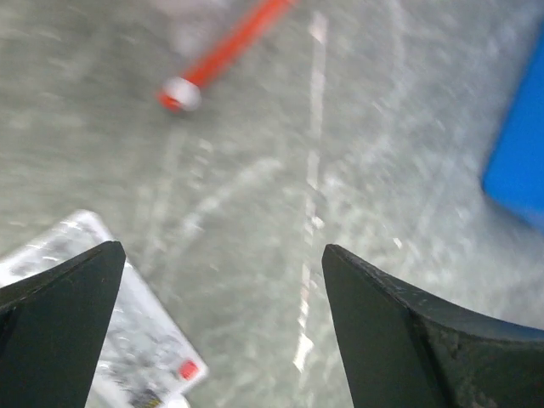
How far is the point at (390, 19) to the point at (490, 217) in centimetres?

about 28 centimetres

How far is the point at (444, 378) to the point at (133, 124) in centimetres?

about 23 centimetres

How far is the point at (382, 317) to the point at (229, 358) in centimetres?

about 26 centimetres

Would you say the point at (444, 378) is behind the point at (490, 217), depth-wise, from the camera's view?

no

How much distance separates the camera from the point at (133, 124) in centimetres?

about 24 centimetres

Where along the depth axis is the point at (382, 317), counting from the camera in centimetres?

about 9 centimetres

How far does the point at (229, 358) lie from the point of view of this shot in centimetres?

about 32 centimetres

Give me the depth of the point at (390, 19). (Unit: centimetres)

about 34 centimetres

